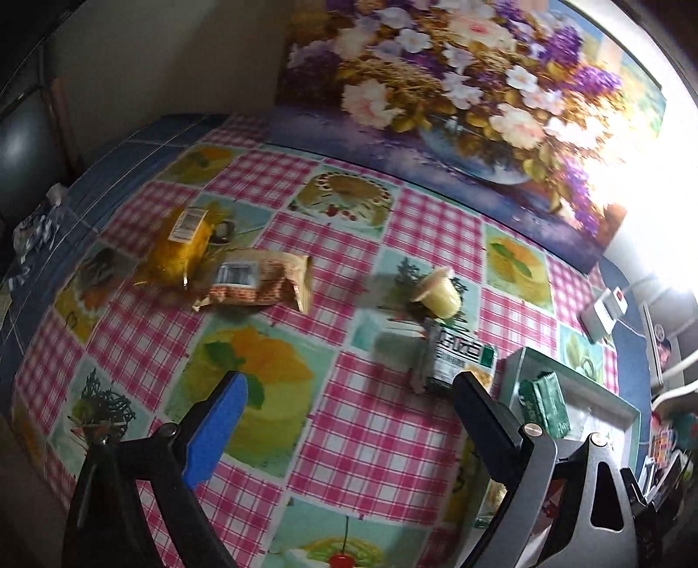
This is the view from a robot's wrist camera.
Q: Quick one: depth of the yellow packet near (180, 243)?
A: 202 millimeters.
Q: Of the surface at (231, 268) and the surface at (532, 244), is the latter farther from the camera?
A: Yes.
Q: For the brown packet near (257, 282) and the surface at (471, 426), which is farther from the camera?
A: The brown packet near (257, 282).
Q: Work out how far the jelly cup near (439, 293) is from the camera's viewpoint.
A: 219 millimeters.
